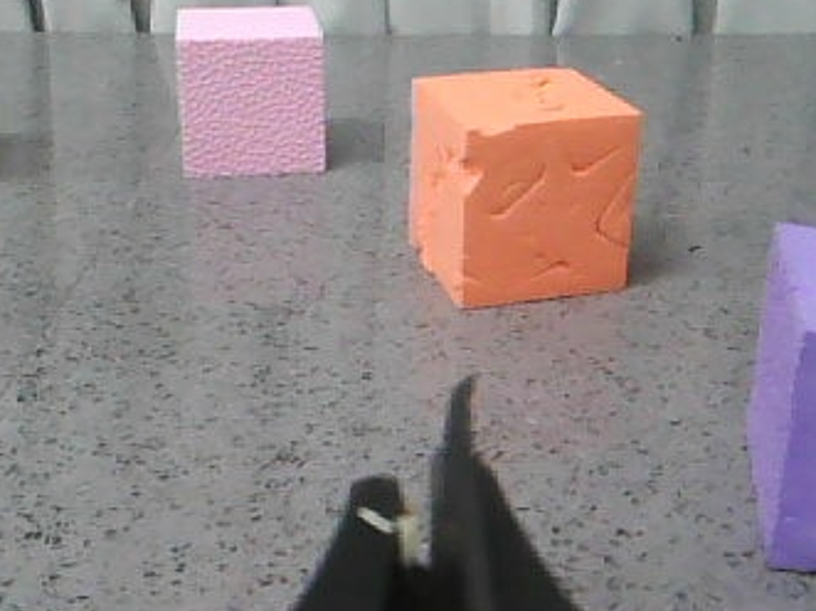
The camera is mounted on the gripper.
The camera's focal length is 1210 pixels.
Do you know how wide the orange cube is? Tell me briefly.
That'd be about 8.0 cm.
Estimate the camera's range to the orange cube. Tell me briefly.
Estimated at 38.2 cm.
